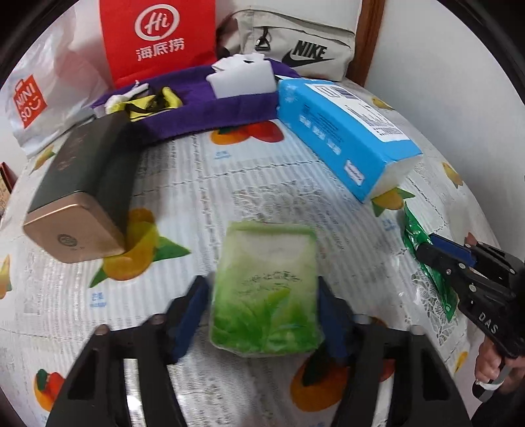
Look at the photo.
To fit around the pale green packet located at (265,289), the fingers should spread 6 cm.
The camera depth at the fruit-print bed cover is 17 cm.
